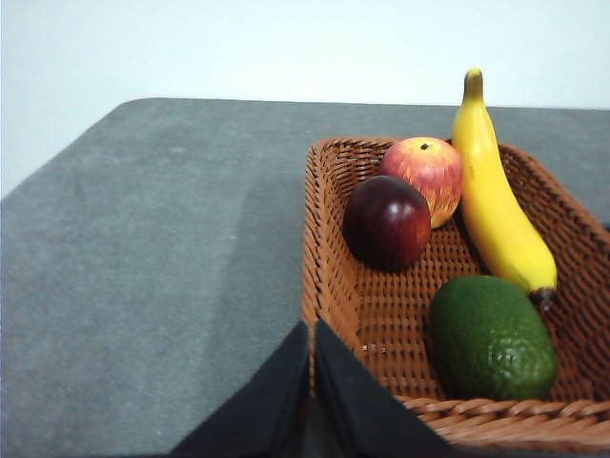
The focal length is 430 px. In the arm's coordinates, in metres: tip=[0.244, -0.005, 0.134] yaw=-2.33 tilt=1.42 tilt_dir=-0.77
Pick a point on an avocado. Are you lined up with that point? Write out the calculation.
Avocado: pixel (492, 340)
Going straight down, the gripper lands: below the image
Gap right in the image ≈ 0.088 m
Gap up in the image ≈ 0.064 m
Image right, in the arm's axes = (cos(yaw), sin(yaw)) = (cos(-2.33), sin(-2.33)) = (-0.688, -0.725)
Image up, in the arm's axes = (-sin(yaw), cos(yaw)) = (0.725, -0.688)
Move = gap right × image right + gap up × image up = 0.088 × (-0.688, -0.725) + 0.064 × (0.725, -0.688) = (-0.014, -0.108) m
New position = tip + move = (0.244, -0.005) + (-0.014, -0.108) = (0.230, -0.113) m
Distance to move = √((-0.014)² + (-0.108)²) = 0.109 m
Lined up (within 0.02 m)? 0.109 ≥ 0.02, so no
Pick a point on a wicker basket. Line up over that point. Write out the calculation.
Wicker basket: pixel (325, 257)
Going straight down, the gripper lands: below the image
Gap right in the image ≈ 0.008 m
Gap up in the image ≈ 0.118 m
Image right, in the arm's axes = (cos(yaw), sin(yaw)) = (cos(-2.33), sin(-2.33)) = (-0.688, -0.725)
Image up, in the arm's axes = (-sin(yaw), cos(yaw)) = (0.725, -0.688)
Move = gap right × image right + gap up × image up = 0.008 × (-0.688, -0.725) + 0.118 × (0.725, -0.688) = (0.080, -0.087) m
New position = tip + move = (0.244, -0.005) + (0.080, -0.087) = (0.324, -0.092) m
Distance to move = √(0.080² + (-0.087)²) = 0.118 m
Lined up before the move (within 0.02 m)? 0.118 ≥ 0.02, so no
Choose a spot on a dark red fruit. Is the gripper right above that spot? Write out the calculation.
Dark red fruit: pixel (385, 220)
Going straight down, the gripper lands: below the image
Gap right in the image ≈ 0.050 m
Gap up in the image ≈ 0.166 m
Image right, in the arm's axes = (cos(yaw), sin(yaw)) = (cos(-2.33), sin(-2.33)) = (-0.688, -0.725)
Image up, in the arm's axes = (-sin(yaw), cos(yaw)) = (0.725, -0.688)
Move = gap right × image right + gap up × image up = 0.050 × (-0.688, -0.725) + 0.166 × (0.725, -0.688) = (0.086, -0.150) m
New position = tip + move = (0.244, -0.005) + (0.086, -0.150) = (0.330, -0.155) m
Distance to move = √(0.086² + (-0.150)²) = 0.173 m
Lined up (within 0.02 m)? 0.173 ≥ 0.02, so no
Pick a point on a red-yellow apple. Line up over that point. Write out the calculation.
Red-yellow apple: pixel (425, 172)
Going straight down, the gripper lands: below the image
Gap right in the image ≈ 0.086 m
Gap up in the image ≈ 0.217 m
Image right, in the arm's axes = (cos(yaw), sin(yaw)) = (cos(-2.33), sin(-2.33)) = (-0.688, -0.725)
Image up, in the arm's axes = (-sin(yaw), cos(yaw)) = (0.725, -0.688)
Move = gap right × image right + gap up × image up = 0.086 × (-0.688, -0.725) + 0.217 × (0.725, -0.688) = (0.098, -0.212) m
New position = tip + move = (0.244, -0.005) + (0.098, -0.212) = (0.342, -0.217) m
Distance to move = √(0.098² + (-0.212)²) = 0.234 m
Lined up before the move (within 0.02 m)? 0.234 ≥ 0.02, so no
